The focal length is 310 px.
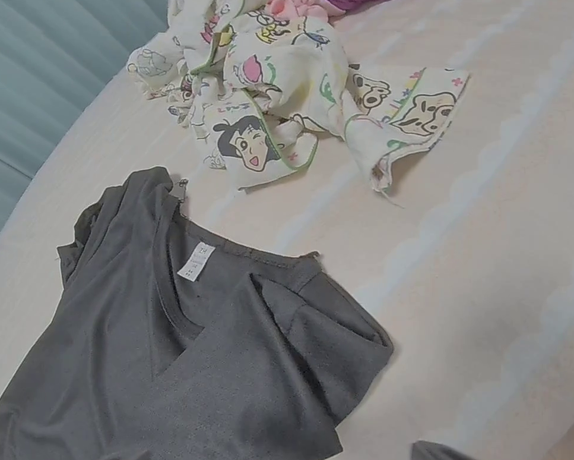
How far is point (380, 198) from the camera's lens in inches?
7.48

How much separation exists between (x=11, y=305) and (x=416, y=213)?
0.73m

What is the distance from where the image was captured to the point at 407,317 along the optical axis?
143 mm

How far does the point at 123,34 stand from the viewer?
1264 millimetres

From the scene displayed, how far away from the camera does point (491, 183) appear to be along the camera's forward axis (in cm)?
15.9

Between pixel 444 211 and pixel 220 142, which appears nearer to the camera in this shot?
pixel 444 211

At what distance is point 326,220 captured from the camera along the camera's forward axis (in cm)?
20.1

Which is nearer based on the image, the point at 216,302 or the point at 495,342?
the point at 495,342

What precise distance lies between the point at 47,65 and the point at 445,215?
1693mm

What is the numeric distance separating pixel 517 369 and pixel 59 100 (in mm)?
1760

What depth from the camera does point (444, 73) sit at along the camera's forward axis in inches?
8.44

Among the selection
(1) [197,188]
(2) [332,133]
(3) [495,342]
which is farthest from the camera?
(1) [197,188]

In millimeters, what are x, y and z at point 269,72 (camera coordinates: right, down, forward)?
(-12, -114, 216)

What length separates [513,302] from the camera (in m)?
0.12

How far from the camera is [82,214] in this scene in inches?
14.75

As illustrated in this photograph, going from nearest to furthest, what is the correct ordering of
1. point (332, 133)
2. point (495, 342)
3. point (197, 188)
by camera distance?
point (495, 342), point (332, 133), point (197, 188)

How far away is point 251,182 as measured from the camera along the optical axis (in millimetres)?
236

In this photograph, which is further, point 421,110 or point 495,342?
point 421,110

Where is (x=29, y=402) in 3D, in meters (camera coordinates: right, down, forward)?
(-0.319, 0.194, 0.263)

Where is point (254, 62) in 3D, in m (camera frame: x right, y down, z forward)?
(-0.023, -0.127, 0.225)

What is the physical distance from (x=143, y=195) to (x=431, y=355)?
26.7cm

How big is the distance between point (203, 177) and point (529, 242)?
0.27m

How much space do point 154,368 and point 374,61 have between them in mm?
314
